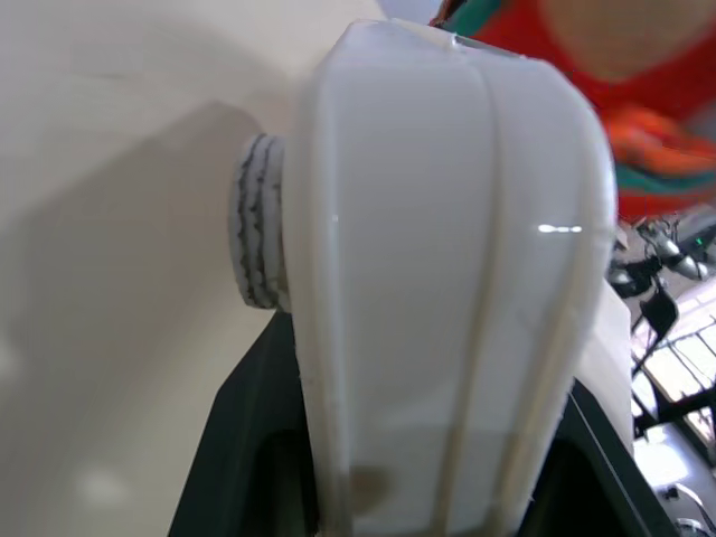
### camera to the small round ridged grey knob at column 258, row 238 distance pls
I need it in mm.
Estimated at 60mm.

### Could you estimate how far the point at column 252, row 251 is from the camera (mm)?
Its depth is about 61mm.

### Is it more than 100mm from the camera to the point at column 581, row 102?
no

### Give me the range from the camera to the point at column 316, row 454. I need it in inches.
Roughly 2.3in.

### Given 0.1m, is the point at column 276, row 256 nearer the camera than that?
yes

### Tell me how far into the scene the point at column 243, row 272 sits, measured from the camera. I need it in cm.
The depth is 6.2cm.

